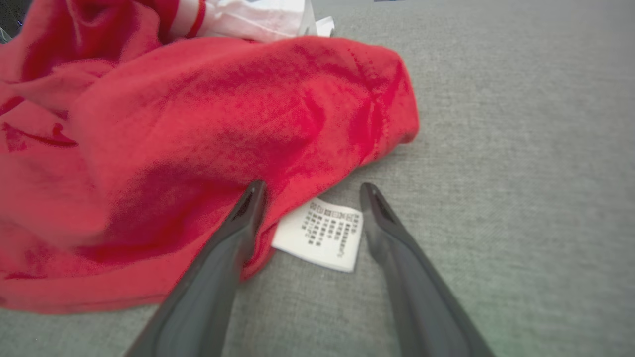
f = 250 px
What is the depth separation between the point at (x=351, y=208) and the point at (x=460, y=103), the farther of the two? 22 millimetres
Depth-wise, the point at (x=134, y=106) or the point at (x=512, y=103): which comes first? the point at (x=134, y=106)
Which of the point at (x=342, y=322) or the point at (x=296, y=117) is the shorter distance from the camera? the point at (x=342, y=322)
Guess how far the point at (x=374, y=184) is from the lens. 97 millimetres
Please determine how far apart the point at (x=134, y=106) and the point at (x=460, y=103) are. 141 millimetres
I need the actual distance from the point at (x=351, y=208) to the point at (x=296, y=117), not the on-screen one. 43 millimetres
